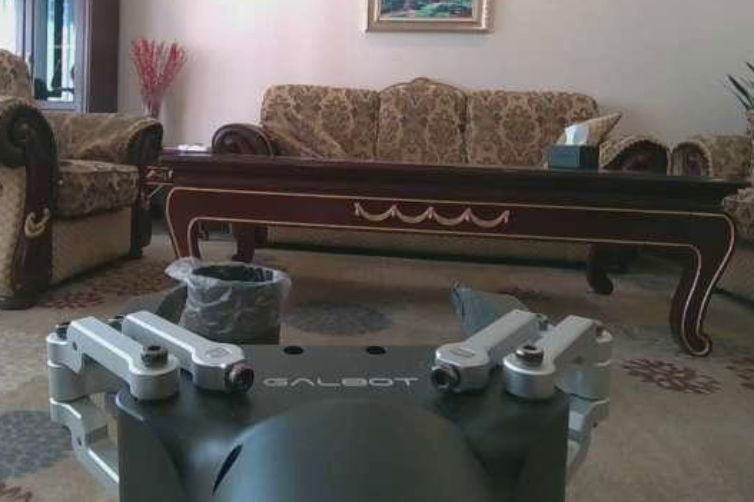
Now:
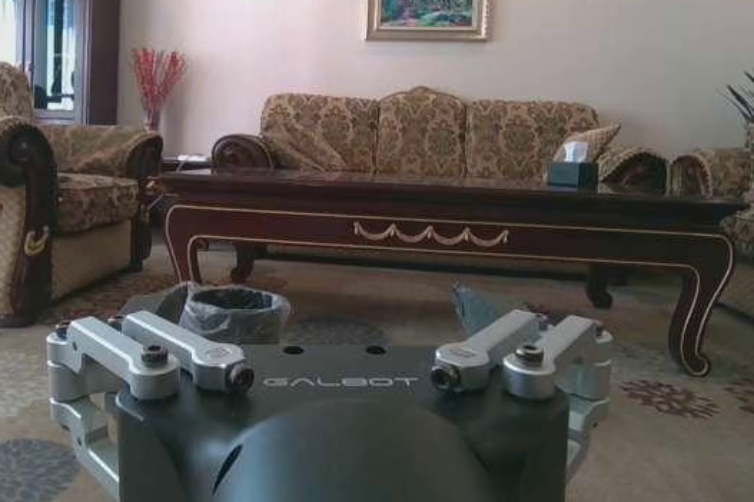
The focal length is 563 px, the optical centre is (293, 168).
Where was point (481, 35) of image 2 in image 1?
[482, 25]
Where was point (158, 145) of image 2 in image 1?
[158, 132]
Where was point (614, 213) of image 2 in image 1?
[615, 193]
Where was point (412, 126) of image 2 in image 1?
[413, 117]
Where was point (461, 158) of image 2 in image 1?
[461, 148]
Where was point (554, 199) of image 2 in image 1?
[555, 179]
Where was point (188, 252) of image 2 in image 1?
[188, 232]
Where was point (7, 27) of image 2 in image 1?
[7, 19]
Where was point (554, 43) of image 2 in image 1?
[554, 34]
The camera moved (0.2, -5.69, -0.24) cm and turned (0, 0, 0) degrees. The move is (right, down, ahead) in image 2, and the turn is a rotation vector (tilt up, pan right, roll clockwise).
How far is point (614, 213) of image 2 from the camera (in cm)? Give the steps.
Same point in image 1: (615, 193)
Lens distortion: small
With the camera's turn undone = (615, 193) rotated by (0, 0, 0) degrees = (615, 193)
Parallax in y = 193 - 213 = -20 px
Pixels from centre = 193 - 168 = 25 px
Depth = (focal length * move down - pixels from centre * move ahead) / parallax = (563 * (-5.69) - 25 * (-0.24)) / (-20) = (-3203.47 - (-6)) / (-20) = -3197.47 / (-20) = 159.9 cm
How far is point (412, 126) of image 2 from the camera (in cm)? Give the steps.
Same point in image 1: (413, 117)
Lens distortion: small
With the camera's turn undone = (413, 117) rotated by (0, 0, 0) degrees = (413, 117)
Parallax in y = 117 - 126 = -9 px, too small to triangulate
Depth by eye ~ 345.6 cm
